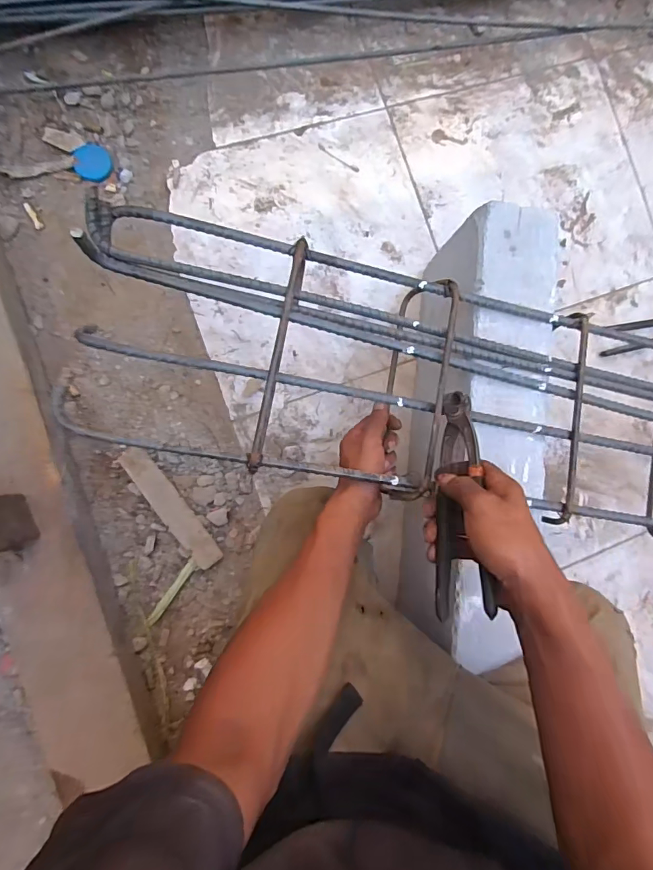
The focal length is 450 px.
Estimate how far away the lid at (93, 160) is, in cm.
67.6
